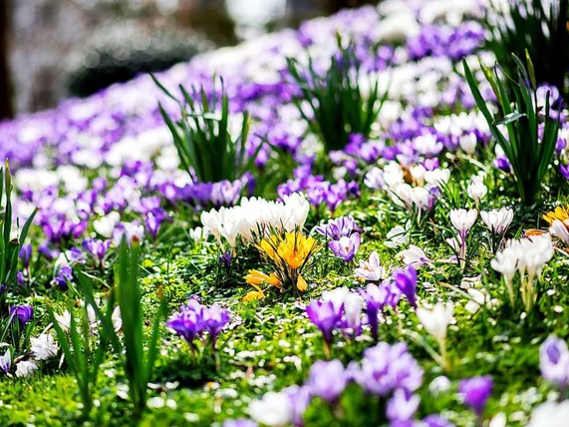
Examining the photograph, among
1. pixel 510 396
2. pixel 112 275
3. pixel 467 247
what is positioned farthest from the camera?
pixel 112 275

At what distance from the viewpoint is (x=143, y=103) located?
6.91 m

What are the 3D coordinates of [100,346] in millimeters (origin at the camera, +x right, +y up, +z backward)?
(-476, -344, -1750)

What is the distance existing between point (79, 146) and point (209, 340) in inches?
150

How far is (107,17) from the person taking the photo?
2127 cm

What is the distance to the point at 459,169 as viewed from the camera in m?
3.00

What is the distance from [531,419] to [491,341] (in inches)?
13.1

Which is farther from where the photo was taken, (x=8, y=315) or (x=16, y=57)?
(x=16, y=57)

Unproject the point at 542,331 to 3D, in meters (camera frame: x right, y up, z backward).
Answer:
(0.68, -0.31, -1.80)

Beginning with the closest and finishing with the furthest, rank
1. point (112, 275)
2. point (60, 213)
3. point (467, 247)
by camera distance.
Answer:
1. point (467, 247)
2. point (112, 275)
3. point (60, 213)

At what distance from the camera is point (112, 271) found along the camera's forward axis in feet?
9.48

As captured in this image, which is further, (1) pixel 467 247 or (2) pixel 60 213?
(2) pixel 60 213

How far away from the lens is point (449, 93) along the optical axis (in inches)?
155

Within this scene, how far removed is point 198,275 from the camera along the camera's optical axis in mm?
2619

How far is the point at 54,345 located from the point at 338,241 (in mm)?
984

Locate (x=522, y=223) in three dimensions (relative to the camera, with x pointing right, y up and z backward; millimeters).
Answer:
(851, -37, -2442)

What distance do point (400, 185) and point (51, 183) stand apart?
2.62 meters

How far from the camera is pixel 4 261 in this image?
2.19 m

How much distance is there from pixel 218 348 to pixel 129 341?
366 millimetres

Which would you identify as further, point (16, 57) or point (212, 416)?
point (16, 57)

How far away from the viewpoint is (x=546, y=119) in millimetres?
2370

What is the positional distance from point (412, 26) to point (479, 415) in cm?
537

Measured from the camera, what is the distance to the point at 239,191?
9.73ft
